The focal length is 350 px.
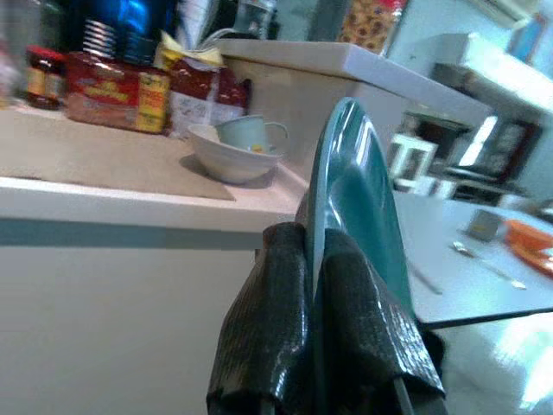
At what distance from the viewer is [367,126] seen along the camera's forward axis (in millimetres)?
187

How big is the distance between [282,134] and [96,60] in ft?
1.143

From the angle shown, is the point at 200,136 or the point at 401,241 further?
the point at 200,136

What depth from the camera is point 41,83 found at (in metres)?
0.605

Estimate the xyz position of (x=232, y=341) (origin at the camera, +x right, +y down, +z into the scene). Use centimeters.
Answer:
(-0.8, 2.3, 6.1)

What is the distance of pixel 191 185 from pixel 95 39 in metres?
0.423

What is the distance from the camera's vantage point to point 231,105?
70.8 cm

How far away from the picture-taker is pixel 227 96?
0.697 m

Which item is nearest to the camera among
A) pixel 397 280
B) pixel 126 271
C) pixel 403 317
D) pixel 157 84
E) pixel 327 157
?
pixel 403 317

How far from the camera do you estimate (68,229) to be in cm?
38.1

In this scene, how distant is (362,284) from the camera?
0.066 meters

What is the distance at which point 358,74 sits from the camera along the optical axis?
0.451 m

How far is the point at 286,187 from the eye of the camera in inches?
22.40

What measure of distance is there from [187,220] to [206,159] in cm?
11.3

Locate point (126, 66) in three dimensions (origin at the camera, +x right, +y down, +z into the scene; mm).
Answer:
(-274, -252, 623)

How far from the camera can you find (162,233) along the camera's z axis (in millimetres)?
428

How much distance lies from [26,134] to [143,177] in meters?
0.184

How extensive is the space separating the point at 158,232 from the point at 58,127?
0.288 meters

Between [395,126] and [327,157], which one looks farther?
[395,126]

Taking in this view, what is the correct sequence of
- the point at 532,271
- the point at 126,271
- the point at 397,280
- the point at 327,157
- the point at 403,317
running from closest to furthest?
1. the point at 403,317
2. the point at 327,157
3. the point at 397,280
4. the point at 126,271
5. the point at 532,271

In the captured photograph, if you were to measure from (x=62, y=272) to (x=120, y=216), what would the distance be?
95mm

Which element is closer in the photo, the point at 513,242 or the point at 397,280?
the point at 397,280

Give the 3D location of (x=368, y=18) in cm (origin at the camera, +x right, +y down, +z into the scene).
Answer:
(15.4, -32.8, 60.5)
